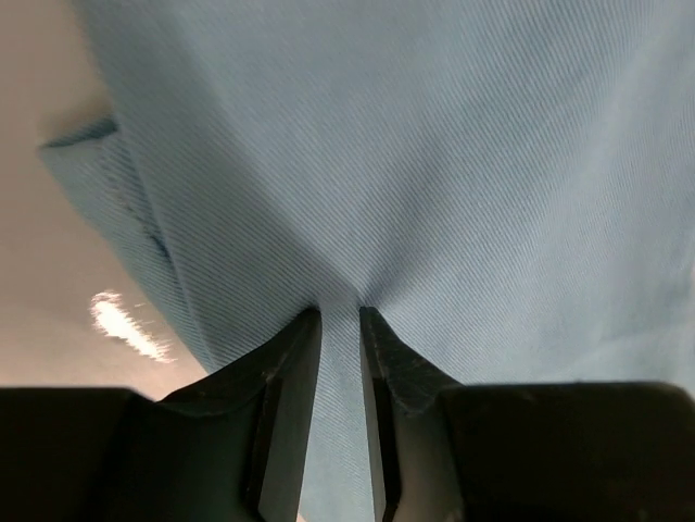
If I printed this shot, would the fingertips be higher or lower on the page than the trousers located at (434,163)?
In the shot, the fingertips appear lower than the trousers located at (434,163).
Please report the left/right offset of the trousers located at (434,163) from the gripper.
3.2 centimeters to the right, approximately.
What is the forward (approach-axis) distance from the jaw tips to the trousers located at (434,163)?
I'd say 2.6 centimeters.
